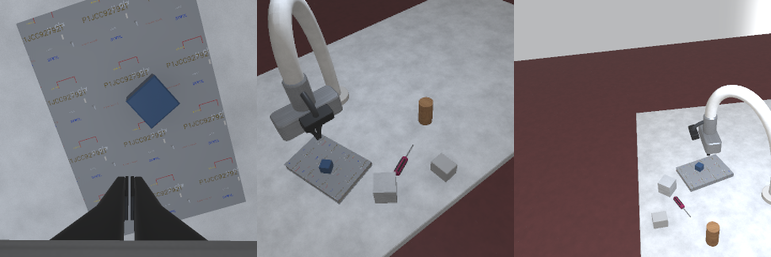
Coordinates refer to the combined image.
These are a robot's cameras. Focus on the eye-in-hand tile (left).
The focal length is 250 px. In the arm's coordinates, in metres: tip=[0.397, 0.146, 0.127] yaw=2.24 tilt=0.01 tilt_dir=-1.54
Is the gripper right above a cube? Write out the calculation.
Cube: at (152, 100)
Spot straight below the gripper: (130, 134)
Error right in the picture ≈ 0.015 m
Error up in the picture ≈ 0.034 m
Picture right, in the arm's axes = (cos(yaw), sin(yaw)) = (cos(2.24), sin(2.24)) = (-0.620, 0.784)
Picture up, in the arm's axes = (-sin(yaw), cos(yaw)) = (-0.784, -0.620)
Move = error right · picture right + error up · picture up = 0.015 · (-0.620, 0.784) + 0.034 · (-0.784, -0.620) = (-0.036, -0.009) m
Goal = tip + move = (0.397, 0.146) + (-0.036, -0.009) = (0.361, 0.137) m
Length of the move = √((-0.036)² + (-0.009)²) = 0.037 m
Lined up (within 0.02 m)? 0.037 ≥ 0.02, so no
